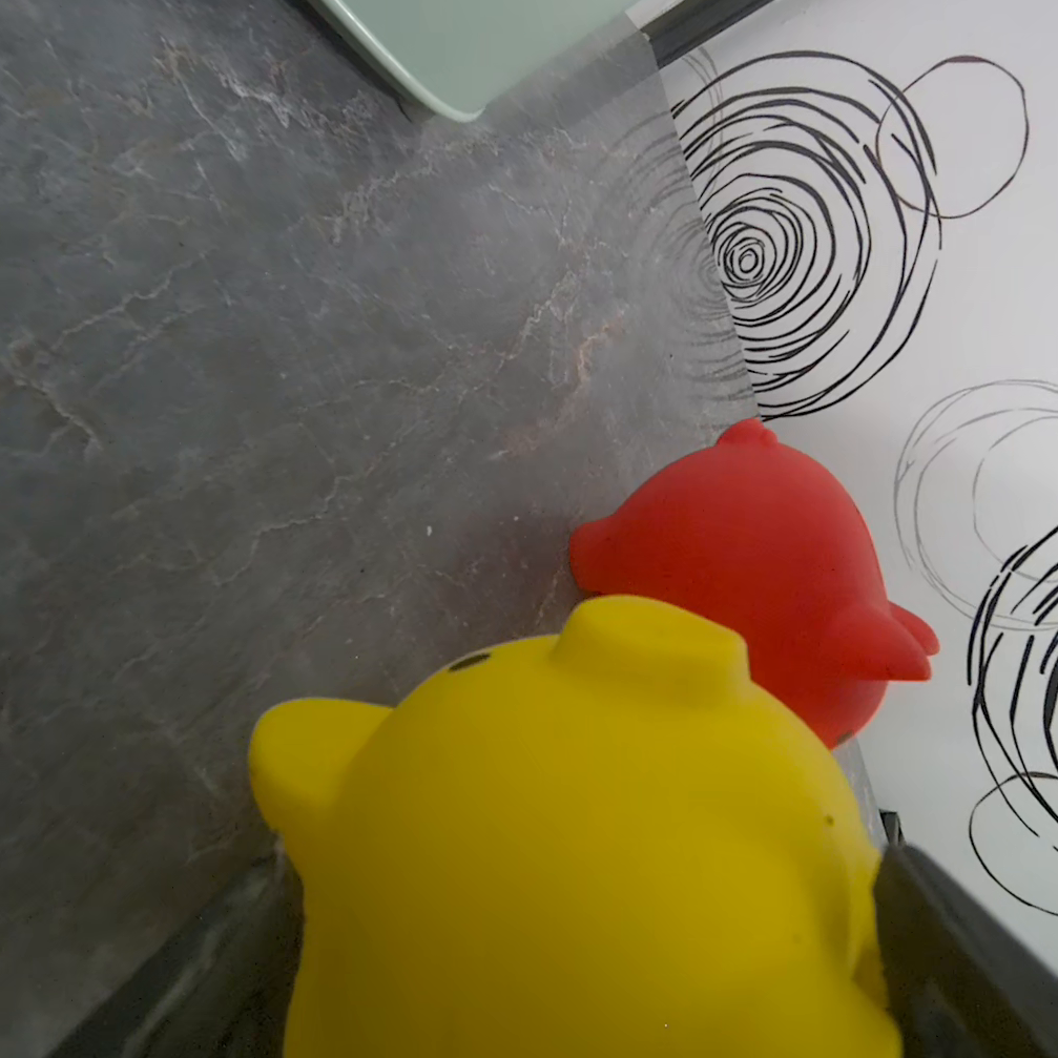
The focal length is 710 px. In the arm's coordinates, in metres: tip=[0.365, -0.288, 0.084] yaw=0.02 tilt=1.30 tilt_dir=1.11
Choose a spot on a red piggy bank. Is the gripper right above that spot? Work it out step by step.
Red piggy bank: pixel (738, 537)
Going straight down, the gripper lands at: (581, 867)
Error right in the image: about 0.118 m
Error up in the image: about 0.100 m
Image right, in the arm's axes = (cos(yaw), sin(yaw)) = (cos(0.02), sin(0.02)) = (1.000, 0.020)
Image up, in the arm's axes = (-sin(yaw), cos(yaw)) = (-0.020, 1.000)
Move = error right * image right + error up * image up = 0.118 * (1.000, 0.020) + 0.100 * (-0.020, 1.000) = (0.116, 0.102) m
New position = tip + move = (0.365, -0.288) + (0.116, 0.102) = (0.481, -0.186) m
Length of the move = sqrt(0.116^2 + 0.102^2) = 0.154 m
Lined up (within 0.02 m)? 0.154 >= 0.02, so no
